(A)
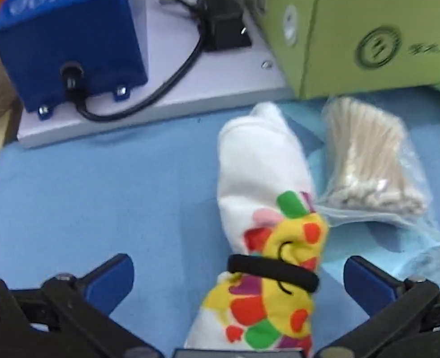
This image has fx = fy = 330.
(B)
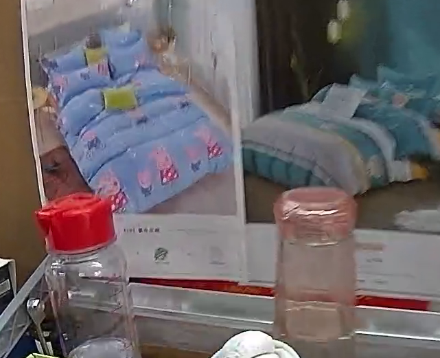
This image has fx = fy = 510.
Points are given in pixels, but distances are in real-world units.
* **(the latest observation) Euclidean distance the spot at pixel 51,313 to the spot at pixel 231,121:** 210 millimeters
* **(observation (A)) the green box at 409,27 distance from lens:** 165 millimeters
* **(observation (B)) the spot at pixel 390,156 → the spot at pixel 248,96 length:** 120 millimeters
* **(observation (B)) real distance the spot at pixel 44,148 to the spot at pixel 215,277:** 201 millimeters
